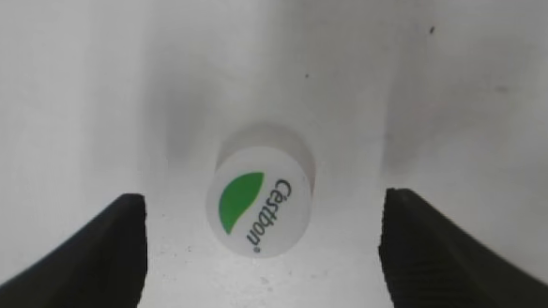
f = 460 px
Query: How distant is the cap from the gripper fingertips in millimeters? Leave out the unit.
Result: 12
